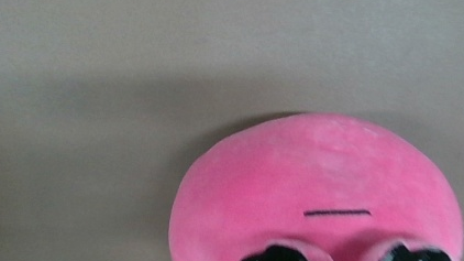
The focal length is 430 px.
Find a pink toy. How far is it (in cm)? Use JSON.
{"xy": [317, 228], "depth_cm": 21.9}
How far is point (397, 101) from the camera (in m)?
0.316
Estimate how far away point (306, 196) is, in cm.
22.8
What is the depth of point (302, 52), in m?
0.306
